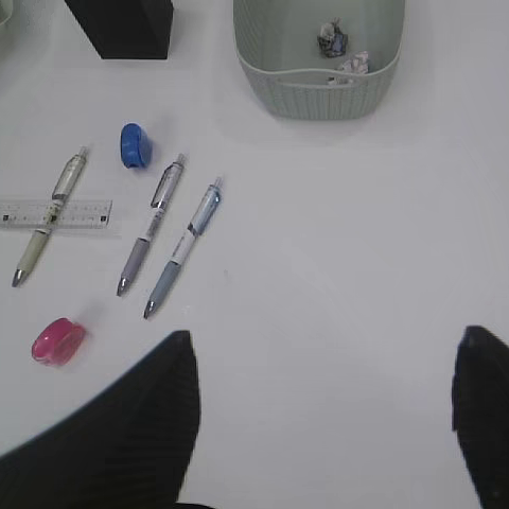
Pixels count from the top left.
the pink sharpener left or right of hand ... Left
the pink sharpener offset from the fingertips along pointing direction ... 10.7 inches
